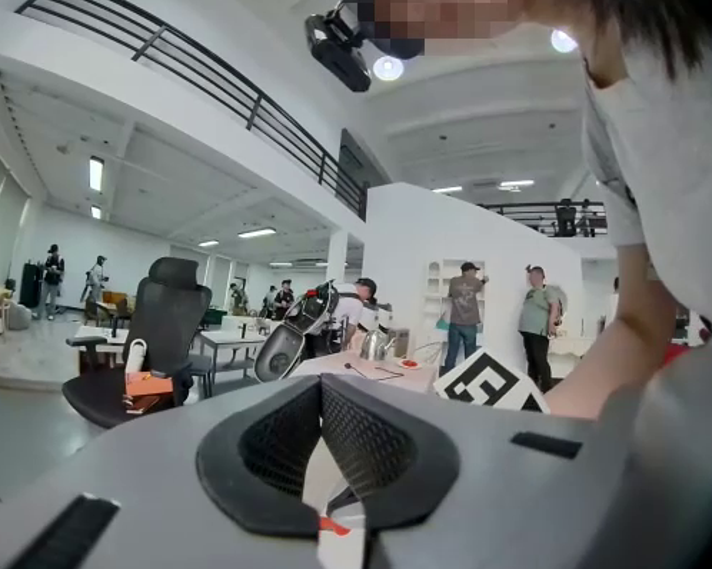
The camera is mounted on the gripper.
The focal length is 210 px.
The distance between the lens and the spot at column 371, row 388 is 0.097 metres.
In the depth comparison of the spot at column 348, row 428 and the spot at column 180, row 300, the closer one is the spot at column 348, row 428.
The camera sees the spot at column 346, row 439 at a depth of 0.086 metres.
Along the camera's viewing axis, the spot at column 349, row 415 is 0.085 metres out.
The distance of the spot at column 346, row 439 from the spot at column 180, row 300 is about 1.432 metres.
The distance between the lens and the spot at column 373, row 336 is 1.271 metres.
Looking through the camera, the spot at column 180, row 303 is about 1.051 metres away.
